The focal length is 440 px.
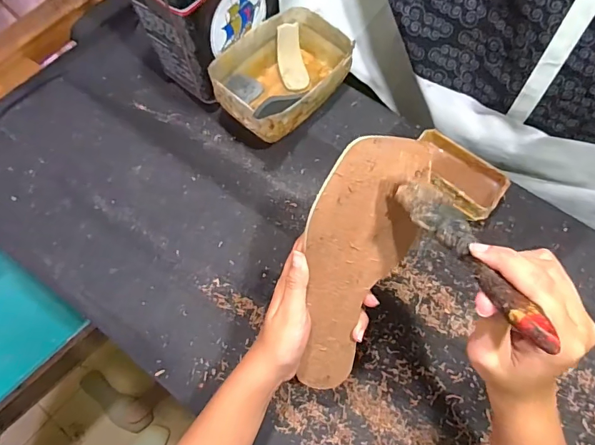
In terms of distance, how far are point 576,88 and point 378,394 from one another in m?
0.486

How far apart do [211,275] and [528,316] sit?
39.0 centimetres

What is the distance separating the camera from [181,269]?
0.536 m

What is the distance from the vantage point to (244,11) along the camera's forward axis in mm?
576

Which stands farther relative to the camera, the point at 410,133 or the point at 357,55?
the point at 357,55

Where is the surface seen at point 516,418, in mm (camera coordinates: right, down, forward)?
(148, 133, 279)

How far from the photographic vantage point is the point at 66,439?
52.07 inches

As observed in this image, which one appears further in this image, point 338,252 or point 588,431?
point 588,431

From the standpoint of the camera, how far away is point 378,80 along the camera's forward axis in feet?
2.851

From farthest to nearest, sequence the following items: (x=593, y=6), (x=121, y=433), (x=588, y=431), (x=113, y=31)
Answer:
(x=121, y=433)
(x=113, y=31)
(x=593, y=6)
(x=588, y=431)

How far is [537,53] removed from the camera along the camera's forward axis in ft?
1.876

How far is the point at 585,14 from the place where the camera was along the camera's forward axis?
51.0cm

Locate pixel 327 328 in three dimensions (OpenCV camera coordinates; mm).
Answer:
(26, 93, 375)

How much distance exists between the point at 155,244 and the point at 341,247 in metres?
0.295

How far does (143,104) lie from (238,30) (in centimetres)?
19.7

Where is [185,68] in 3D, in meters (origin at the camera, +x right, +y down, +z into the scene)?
(-0.148, -0.204, 0.601)

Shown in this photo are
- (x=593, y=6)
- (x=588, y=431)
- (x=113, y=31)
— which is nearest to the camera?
(x=588, y=431)

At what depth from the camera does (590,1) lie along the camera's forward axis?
497 mm

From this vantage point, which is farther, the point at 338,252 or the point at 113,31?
the point at 113,31

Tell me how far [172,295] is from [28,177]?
0.258 meters

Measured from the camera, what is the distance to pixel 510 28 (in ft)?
1.906

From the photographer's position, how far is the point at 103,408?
1360 mm

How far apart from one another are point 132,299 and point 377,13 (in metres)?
0.645
